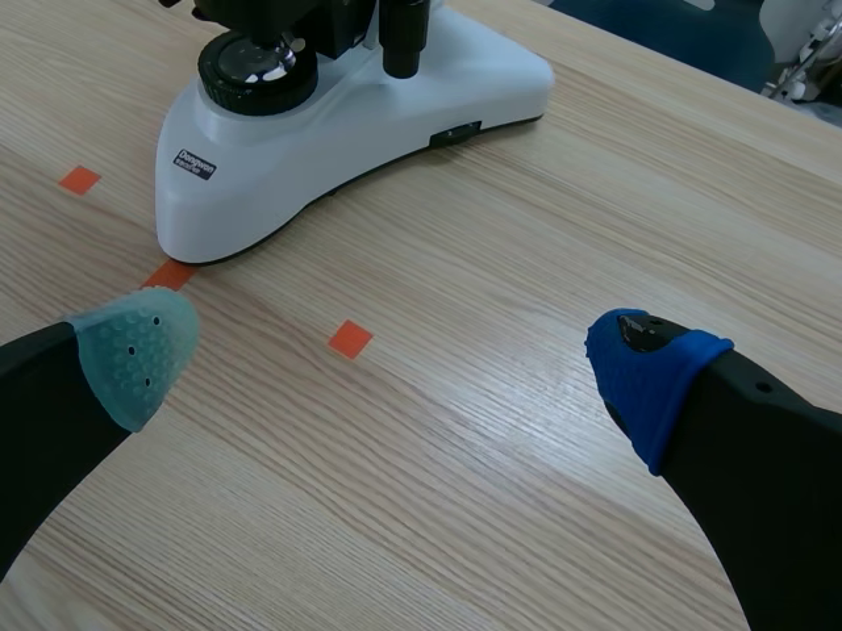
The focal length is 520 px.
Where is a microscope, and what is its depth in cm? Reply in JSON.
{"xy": [317, 92], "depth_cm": 29.7}
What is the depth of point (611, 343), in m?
0.109
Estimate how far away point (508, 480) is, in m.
0.276
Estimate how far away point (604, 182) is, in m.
0.386
